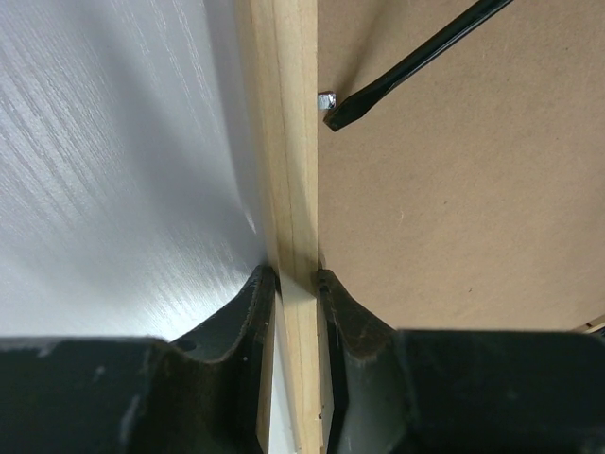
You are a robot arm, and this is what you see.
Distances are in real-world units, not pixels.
[INFO] dist the spot at <506, 99> to the spot at <471, 207>: 5.0 cm.
[INFO] range to the spot at <528, 352>: 3.3 cm.
[INFO] depth of the spot at <506, 99>: 13.0 cm.
